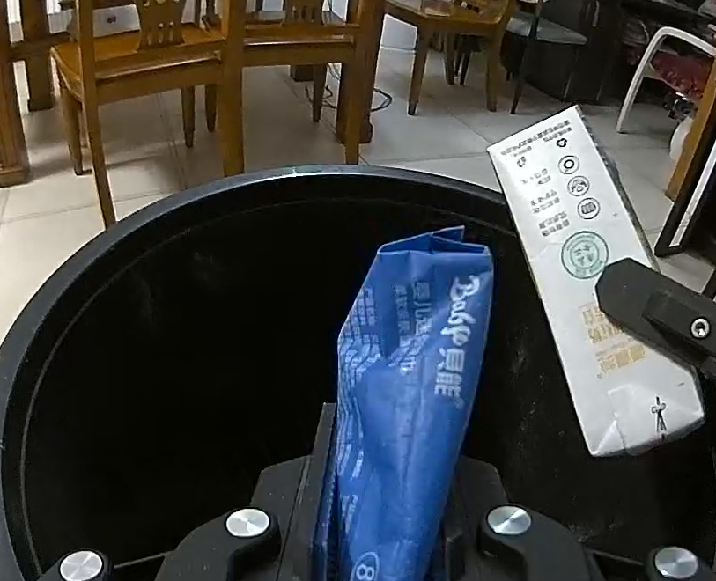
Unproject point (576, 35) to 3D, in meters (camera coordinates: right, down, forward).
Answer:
(1.122, -1.326, 2.434)

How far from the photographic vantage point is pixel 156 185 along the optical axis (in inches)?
64.67

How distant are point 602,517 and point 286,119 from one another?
2.12m

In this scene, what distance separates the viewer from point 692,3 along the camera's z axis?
11.328 feet

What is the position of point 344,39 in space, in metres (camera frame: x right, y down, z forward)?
(-0.047, -0.789, 1.580)

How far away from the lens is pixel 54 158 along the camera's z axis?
5.732ft

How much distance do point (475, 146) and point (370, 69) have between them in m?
0.60

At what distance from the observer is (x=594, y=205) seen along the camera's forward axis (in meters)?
0.16

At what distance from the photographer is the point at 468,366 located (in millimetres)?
89

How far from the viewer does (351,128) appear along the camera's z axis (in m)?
1.83

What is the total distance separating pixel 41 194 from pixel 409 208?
1700mm

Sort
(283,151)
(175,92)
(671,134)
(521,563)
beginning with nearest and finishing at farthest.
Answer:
(521,563), (283,151), (175,92), (671,134)

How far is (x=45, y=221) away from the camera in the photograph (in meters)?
1.45

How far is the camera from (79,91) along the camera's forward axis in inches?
45.57

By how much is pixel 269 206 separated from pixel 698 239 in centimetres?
187.5

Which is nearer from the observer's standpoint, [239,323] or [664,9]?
[239,323]

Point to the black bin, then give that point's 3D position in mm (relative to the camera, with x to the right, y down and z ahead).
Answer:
[56, 369], at (-108, 28, 172)

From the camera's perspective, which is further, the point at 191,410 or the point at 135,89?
the point at 135,89
